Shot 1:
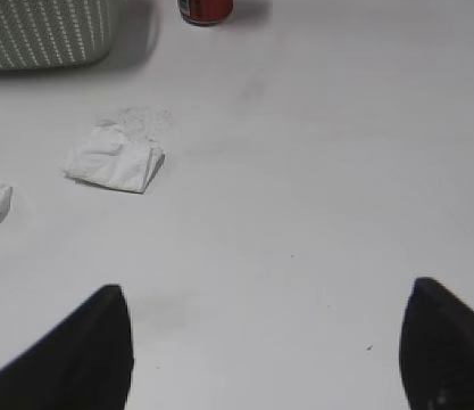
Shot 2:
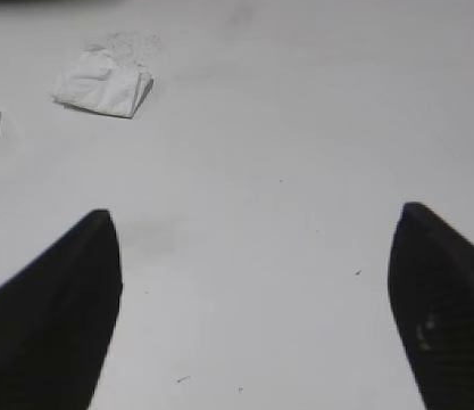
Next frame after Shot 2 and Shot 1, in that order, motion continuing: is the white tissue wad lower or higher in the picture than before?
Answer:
lower
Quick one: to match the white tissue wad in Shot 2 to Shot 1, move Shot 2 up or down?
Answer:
down
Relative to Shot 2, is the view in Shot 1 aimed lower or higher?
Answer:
higher
